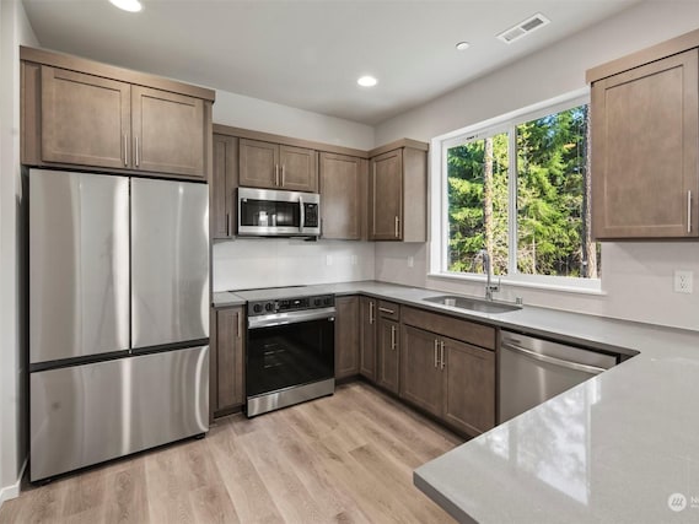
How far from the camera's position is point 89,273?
2.23 m

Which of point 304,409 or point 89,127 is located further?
point 304,409

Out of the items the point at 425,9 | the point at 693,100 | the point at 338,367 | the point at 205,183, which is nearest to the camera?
the point at 693,100

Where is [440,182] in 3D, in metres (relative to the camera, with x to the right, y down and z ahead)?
(0.91, -0.79, 3.62)

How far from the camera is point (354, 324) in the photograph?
348 cm

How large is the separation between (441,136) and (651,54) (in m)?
1.85

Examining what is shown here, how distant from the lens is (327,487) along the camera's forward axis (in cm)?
207

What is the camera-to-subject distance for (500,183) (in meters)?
3.07

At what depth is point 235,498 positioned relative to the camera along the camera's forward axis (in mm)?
2006

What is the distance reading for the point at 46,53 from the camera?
84.4 inches

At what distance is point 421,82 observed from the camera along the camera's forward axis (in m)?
3.17

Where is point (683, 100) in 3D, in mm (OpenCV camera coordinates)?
(1546, -750, 1640)

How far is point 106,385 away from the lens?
2.31 meters

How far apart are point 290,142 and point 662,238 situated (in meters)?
2.82

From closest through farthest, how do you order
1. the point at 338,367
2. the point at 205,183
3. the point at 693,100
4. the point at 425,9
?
1. the point at 693,100
2. the point at 425,9
3. the point at 205,183
4. the point at 338,367

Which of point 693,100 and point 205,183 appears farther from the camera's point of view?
point 205,183

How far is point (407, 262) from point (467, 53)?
77.9 inches

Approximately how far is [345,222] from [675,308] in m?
2.67

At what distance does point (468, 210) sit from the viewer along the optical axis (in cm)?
338

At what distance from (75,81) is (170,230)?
97 centimetres

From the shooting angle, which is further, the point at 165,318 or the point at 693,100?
the point at 165,318

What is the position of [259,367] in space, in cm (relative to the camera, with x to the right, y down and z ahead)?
(-69, 83, 293)

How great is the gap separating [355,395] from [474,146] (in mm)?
2487
